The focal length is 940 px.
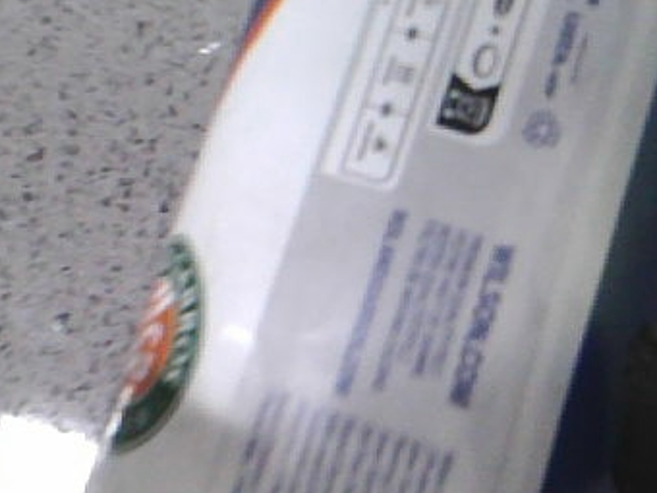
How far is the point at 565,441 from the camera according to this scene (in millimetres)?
105

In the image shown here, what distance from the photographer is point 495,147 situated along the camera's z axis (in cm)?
10.1

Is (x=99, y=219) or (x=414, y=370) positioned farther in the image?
(x=99, y=219)

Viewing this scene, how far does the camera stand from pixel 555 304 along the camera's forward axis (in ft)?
0.337

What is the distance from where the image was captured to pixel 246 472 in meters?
0.101

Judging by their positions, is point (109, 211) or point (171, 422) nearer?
point (171, 422)

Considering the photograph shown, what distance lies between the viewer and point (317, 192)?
0.103 m

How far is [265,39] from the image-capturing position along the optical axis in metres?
0.111

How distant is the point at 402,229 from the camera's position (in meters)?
0.101

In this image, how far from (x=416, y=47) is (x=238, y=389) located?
0.041m

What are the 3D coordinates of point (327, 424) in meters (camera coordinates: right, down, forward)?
(0.000, 0.018, 0.100)

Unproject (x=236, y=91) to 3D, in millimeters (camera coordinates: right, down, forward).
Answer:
(-11, -19, 114)

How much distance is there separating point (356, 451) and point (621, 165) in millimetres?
42

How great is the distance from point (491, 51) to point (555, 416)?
4.0 centimetres

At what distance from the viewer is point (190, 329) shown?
10.8cm

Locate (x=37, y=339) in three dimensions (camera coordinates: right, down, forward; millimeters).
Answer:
(-55, 18, 181)

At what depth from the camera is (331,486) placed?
0.326 feet

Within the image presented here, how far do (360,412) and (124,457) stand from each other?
3.0 centimetres

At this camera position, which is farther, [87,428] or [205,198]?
[87,428]

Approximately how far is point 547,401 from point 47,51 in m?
0.130

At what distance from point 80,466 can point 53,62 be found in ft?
0.259
